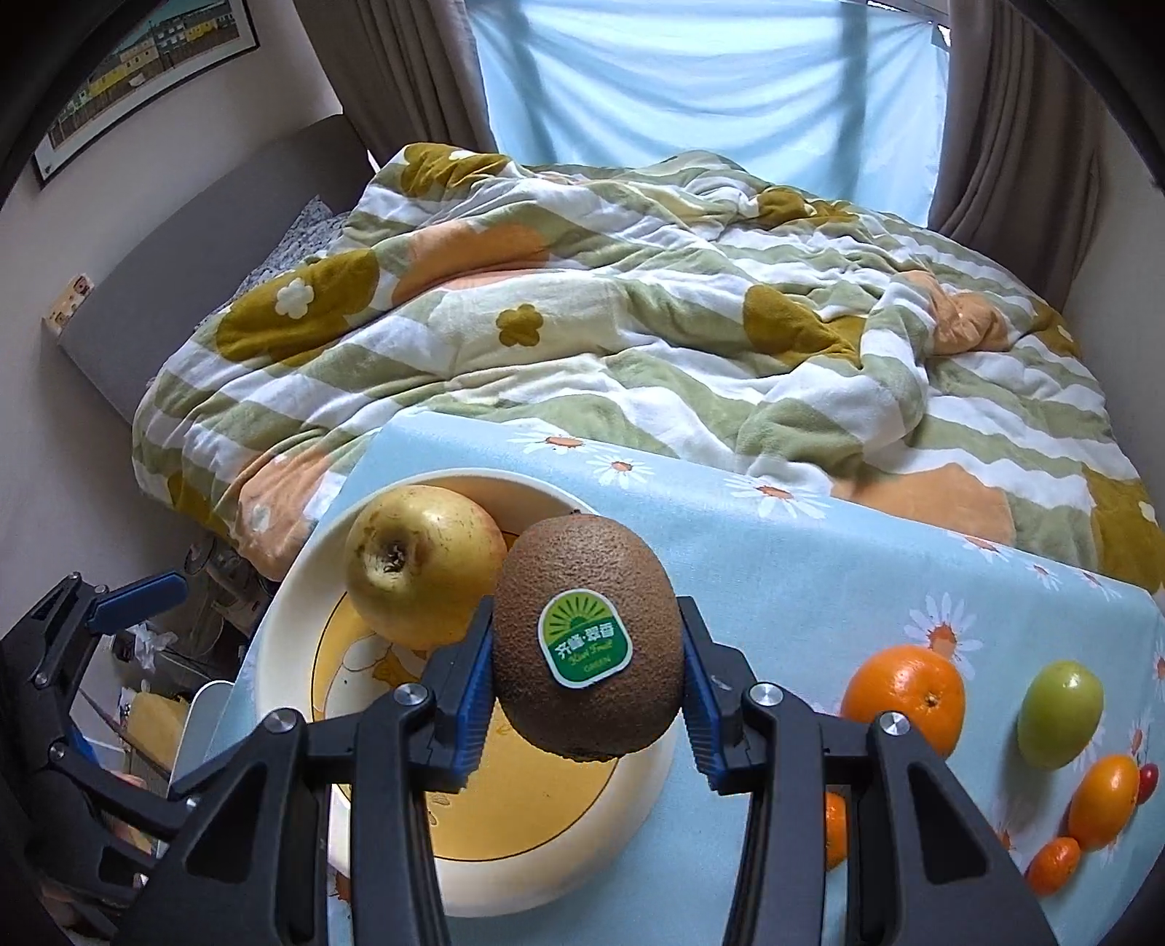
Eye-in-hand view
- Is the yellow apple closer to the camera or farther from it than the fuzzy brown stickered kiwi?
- Farther
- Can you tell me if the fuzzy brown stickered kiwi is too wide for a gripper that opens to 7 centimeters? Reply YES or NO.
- NO
